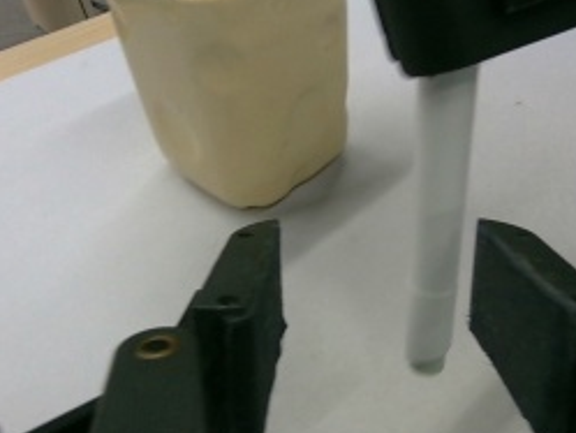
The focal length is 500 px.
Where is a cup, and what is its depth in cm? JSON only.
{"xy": [230, 12], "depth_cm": 17.3}
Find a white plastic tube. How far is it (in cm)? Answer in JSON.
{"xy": [438, 274], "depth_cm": 11.2}
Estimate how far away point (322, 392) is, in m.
0.192
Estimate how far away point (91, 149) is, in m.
0.299
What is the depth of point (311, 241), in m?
0.245
